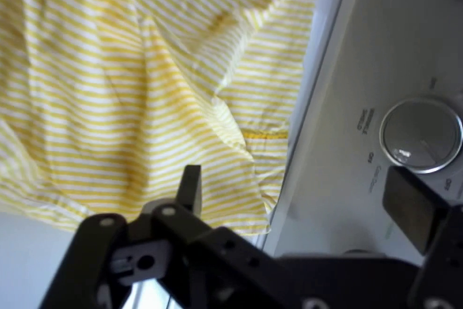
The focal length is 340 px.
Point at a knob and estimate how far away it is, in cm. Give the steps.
Pixel: (422, 134)
Endpoints: (422, 98), (422, 173)
Size in pixels = 173 - 98 = 75 px
Real size ~ 7.0 cm
Distance from the camera = focal length * real size / size in pixels = 340 * 7.0 / 75 = 31.7 cm
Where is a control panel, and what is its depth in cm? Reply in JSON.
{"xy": [342, 112], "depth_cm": 37.2}
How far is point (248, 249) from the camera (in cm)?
8.9
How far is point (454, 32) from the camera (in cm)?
31.1
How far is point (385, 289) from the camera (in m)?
0.084
